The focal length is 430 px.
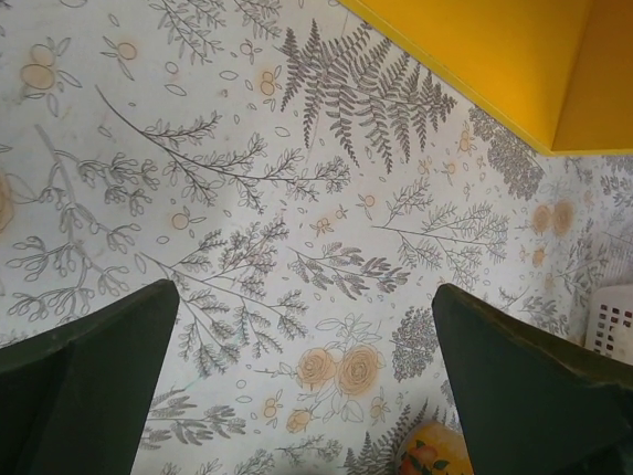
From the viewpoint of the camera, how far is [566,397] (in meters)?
0.071

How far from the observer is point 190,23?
8.86 inches

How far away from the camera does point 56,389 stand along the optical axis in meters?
0.082

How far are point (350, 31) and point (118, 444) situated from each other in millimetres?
265

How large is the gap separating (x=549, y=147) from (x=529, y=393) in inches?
14.95

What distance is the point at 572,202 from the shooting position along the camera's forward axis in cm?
46.0

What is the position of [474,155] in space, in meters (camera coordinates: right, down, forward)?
(0.133, -0.069, 0.363)

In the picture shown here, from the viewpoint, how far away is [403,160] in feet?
1.048

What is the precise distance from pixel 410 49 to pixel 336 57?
0.201ft

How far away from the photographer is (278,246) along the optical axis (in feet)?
0.891

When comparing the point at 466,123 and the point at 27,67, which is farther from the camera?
the point at 466,123

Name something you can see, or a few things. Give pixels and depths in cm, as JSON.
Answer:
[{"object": "floral table cover", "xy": [286, 221], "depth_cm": 27.2}]

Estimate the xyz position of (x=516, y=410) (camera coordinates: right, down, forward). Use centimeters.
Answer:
(4.1, 3.6, 8.8)

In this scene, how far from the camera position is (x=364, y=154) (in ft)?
0.981

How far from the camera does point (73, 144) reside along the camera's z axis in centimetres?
20.3

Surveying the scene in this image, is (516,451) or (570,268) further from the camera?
(570,268)

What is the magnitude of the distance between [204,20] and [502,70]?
0.243m

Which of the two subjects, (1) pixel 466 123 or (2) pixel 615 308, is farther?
(2) pixel 615 308
